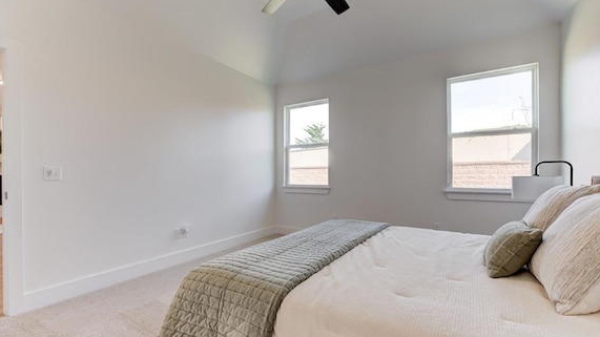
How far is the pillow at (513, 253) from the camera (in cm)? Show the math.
Opposite edges: (486, 244), (540, 244)
Real size ≈ 25.5 cm
Apparent size = 540 − 486 = 54 px
Focal length ≈ 290 px
Distance from the camera = focal length × real size ÷ apparent size = 290 × 25.5 ÷ 54 = 136.9 cm
